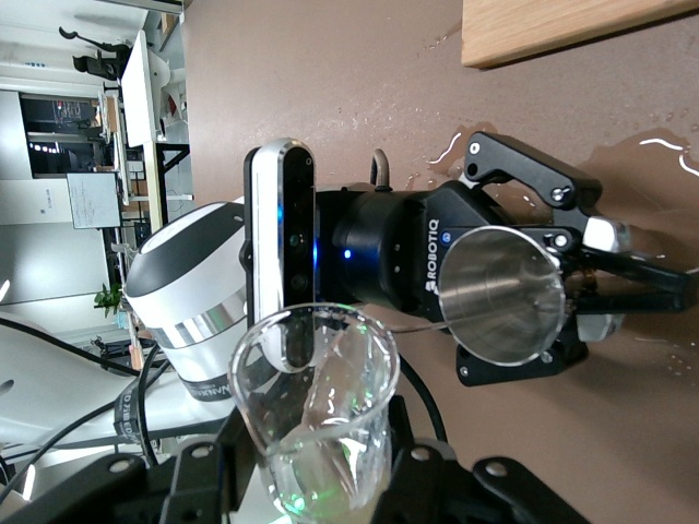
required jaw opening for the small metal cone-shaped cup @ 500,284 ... 2.0 in
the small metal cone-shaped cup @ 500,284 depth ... 7.0 in
